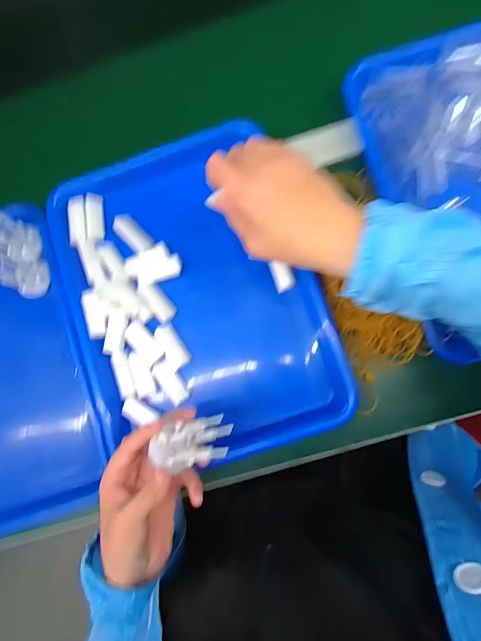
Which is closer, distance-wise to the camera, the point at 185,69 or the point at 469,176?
the point at 469,176

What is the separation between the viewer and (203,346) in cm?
39.0

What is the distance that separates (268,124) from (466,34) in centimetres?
50.2

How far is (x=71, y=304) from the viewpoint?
38.2 cm

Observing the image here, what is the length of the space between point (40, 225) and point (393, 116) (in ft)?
1.292

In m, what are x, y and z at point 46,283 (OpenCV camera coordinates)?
(-0.217, -0.041, 0.409)

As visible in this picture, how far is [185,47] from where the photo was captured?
2.370 ft

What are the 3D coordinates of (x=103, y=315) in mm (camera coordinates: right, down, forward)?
(-143, -5, 381)

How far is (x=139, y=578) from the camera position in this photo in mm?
296

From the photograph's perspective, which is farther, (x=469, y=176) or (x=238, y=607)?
(x=469, y=176)

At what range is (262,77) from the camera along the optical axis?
78.4 cm

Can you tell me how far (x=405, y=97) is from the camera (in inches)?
15.02

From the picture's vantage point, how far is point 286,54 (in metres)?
0.766

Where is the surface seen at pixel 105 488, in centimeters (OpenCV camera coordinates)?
(-11.2, 14.0, 30.3)

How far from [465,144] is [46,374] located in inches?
25.53

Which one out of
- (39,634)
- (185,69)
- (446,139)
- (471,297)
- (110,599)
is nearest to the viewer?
(471,297)

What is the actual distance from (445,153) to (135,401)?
1.337ft

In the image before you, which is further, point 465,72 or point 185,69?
point 185,69

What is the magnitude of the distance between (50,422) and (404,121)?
0.675 metres

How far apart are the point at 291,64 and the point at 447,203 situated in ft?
1.933

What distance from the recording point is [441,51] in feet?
1.266

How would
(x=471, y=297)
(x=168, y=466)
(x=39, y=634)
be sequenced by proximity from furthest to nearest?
1. (x=39, y=634)
2. (x=168, y=466)
3. (x=471, y=297)

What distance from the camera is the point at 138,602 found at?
0.296 metres
